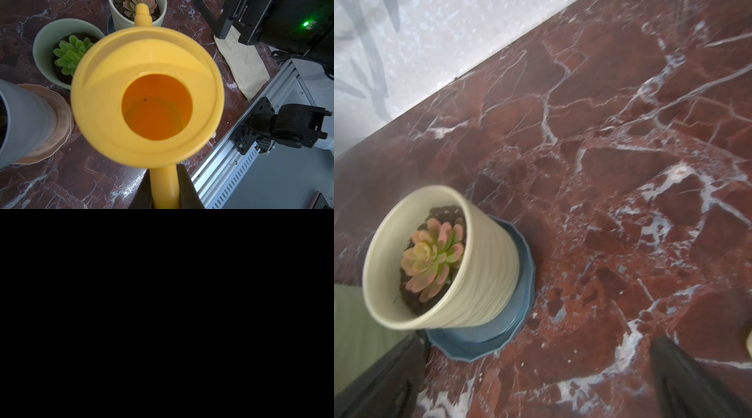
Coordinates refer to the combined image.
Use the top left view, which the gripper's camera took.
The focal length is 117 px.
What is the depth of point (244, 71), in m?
0.388
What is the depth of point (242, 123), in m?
0.365
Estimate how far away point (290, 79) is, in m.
0.458
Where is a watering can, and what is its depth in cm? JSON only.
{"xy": [108, 90], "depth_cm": 6.0}
